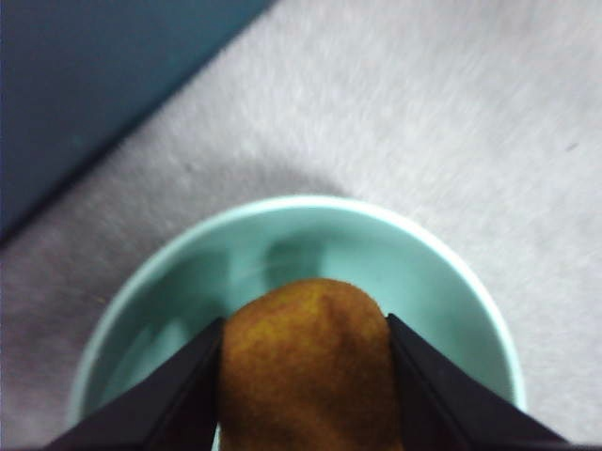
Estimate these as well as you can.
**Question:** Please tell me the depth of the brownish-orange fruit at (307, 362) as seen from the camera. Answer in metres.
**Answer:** The depth is 0.092 metres.

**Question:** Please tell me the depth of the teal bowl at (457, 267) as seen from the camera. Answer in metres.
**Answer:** The depth is 0.138 metres.

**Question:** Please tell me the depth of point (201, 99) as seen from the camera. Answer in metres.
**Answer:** The depth is 0.180 metres.

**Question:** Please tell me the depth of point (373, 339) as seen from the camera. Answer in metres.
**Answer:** The depth is 0.100 metres.

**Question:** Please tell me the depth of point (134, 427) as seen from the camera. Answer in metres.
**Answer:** The depth is 0.072 metres.

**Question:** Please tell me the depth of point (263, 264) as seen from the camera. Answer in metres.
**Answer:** The depth is 0.160 metres.

